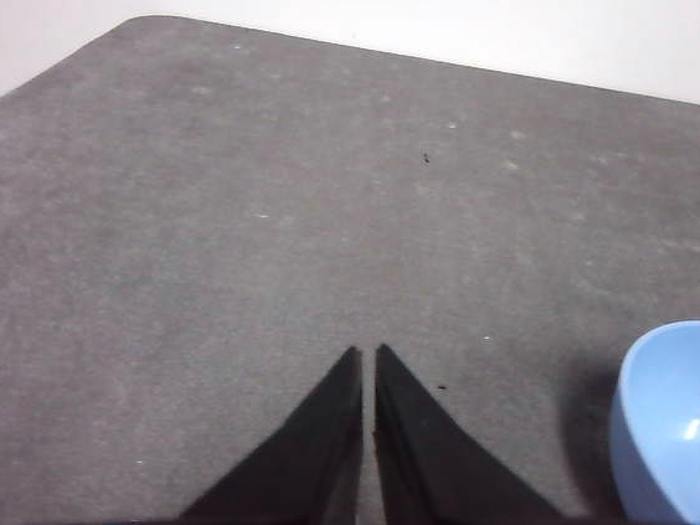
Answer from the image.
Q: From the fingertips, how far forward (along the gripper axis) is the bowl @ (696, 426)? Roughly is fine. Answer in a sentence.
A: Depth-wise, along the approach, the bowl @ (696, 426) lies in front of the fingers by 11 cm.
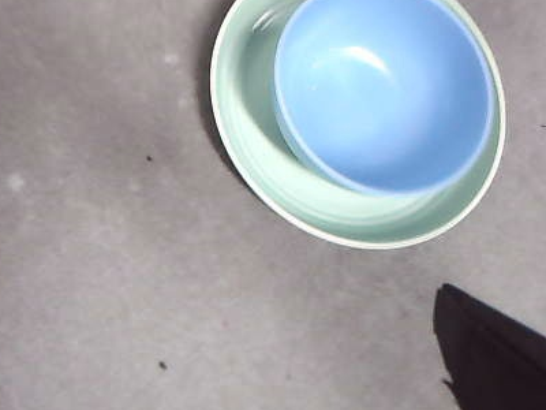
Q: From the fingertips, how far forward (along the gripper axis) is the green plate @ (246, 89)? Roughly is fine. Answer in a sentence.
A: Depth-wise, along the approach, the green plate @ (246, 89) lies in front of the fingers by 29 cm.
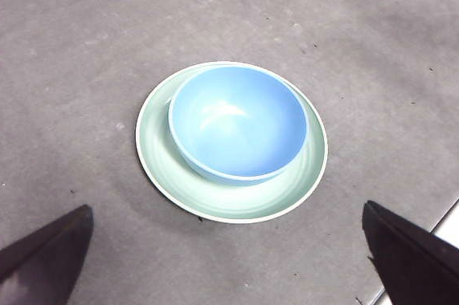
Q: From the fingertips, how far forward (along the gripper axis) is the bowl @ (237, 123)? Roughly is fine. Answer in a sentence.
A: Depth-wise, along the approach, the bowl @ (237, 123) lies in front of the fingers by 28 cm.
